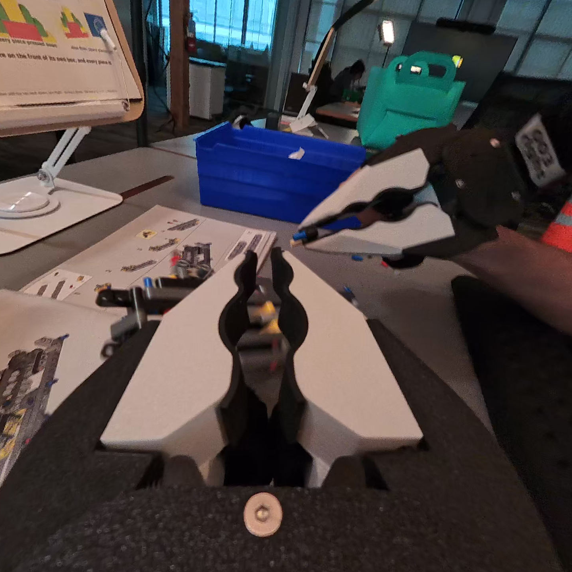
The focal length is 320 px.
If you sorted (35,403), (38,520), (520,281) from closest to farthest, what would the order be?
(38,520) < (35,403) < (520,281)

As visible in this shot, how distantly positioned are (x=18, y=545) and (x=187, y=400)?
3.4 cm

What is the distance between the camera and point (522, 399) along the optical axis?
26.6 cm

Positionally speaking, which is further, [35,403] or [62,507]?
[35,403]

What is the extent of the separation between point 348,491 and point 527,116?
1466 mm

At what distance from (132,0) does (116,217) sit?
19.37 inches

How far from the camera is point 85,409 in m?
0.067

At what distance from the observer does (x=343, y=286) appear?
39.7 centimetres

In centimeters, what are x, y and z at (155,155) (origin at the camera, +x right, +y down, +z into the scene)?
(-30.3, -30.1, 72.4)

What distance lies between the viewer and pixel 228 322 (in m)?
0.095

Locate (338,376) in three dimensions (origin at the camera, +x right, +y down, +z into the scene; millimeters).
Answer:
(12, 22, 79)

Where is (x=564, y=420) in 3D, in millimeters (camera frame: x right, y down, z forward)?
(210, 103, 255)

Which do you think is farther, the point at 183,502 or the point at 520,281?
the point at 520,281

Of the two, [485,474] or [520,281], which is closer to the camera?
[485,474]

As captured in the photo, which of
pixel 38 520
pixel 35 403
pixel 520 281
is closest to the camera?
pixel 38 520

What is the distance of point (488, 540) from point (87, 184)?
625 millimetres

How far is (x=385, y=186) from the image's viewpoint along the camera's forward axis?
22.1cm

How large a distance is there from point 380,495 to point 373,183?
0.201 m

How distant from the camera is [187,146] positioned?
82.7 cm

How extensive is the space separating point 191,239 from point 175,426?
382 millimetres

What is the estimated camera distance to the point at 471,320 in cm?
35.9

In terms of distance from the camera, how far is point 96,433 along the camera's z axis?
0.062m

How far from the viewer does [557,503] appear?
19.9 centimetres
